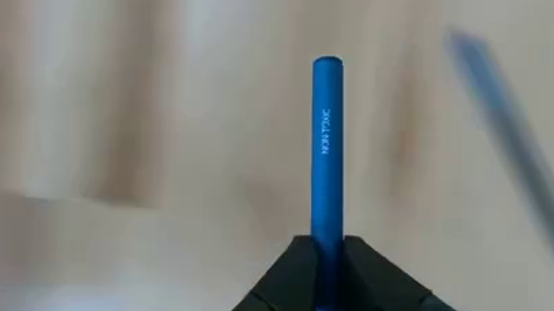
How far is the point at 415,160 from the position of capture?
0.580 ft

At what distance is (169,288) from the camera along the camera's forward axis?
0.155 m

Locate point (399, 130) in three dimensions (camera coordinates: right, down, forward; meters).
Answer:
(0.049, -0.010, 0.176)

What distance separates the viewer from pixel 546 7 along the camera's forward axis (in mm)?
192

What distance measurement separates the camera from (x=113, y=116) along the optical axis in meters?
0.153

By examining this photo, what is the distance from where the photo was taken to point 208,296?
6.20 inches

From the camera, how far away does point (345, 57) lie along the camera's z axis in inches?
6.75

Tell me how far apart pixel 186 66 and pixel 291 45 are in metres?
0.039

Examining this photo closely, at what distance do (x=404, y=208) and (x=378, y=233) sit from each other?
15 mm

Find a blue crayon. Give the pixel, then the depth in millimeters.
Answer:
[326,168], 97 millimeters

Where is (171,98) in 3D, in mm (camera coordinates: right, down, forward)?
(-37, -20, 157)

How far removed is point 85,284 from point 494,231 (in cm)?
16.2

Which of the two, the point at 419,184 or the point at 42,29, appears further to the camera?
the point at 419,184

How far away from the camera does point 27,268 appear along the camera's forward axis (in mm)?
145

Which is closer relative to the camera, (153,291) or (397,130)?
(153,291)

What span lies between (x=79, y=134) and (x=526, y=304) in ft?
0.636

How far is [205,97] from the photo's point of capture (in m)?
0.160

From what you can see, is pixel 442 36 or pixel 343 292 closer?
pixel 343 292
